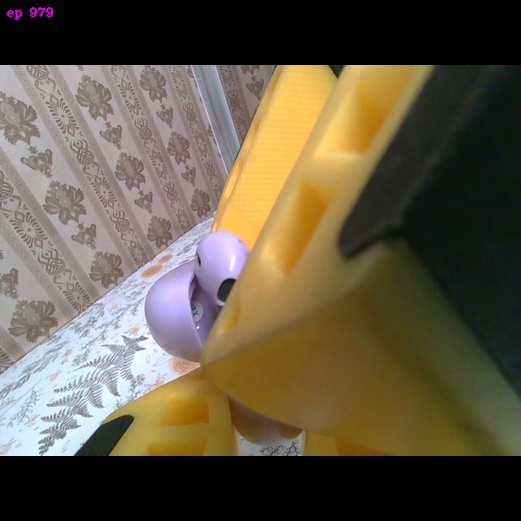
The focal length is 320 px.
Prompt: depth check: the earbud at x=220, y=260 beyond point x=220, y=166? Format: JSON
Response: {"estimate": false}

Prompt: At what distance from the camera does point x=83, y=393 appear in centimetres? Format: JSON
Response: {"estimate_cm": 35.9}

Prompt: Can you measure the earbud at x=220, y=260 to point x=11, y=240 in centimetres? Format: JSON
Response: {"estimate_cm": 54.6}

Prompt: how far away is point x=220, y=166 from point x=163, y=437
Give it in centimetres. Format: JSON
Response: {"estimate_cm": 82.6}

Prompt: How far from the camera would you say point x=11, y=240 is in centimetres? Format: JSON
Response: {"estimate_cm": 47.1}

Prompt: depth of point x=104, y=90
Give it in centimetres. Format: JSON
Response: {"estimate_cm": 57.2}

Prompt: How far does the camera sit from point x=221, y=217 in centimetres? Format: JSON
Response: {"estimate_cm": 8.1}

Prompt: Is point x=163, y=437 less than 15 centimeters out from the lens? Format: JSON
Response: {"estimate": true}

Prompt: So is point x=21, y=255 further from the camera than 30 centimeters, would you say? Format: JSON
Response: {"estimate": true}

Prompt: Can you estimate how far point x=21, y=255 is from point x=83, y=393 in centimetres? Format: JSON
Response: {"estimate_cm": 26.2}

